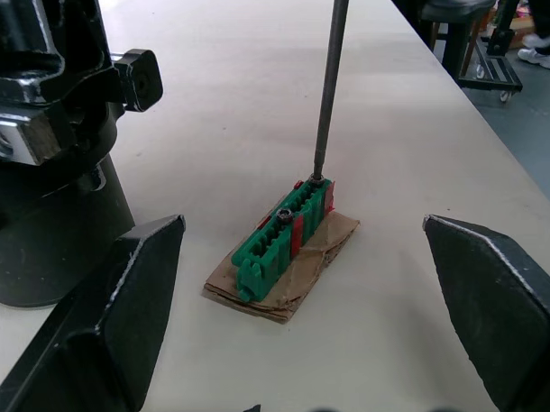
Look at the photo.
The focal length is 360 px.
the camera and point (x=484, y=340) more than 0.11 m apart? no
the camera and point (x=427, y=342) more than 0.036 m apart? yes
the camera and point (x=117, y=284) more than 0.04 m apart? yes
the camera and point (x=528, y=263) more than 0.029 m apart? yes
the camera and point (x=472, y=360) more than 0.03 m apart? yes
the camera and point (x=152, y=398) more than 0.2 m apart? no
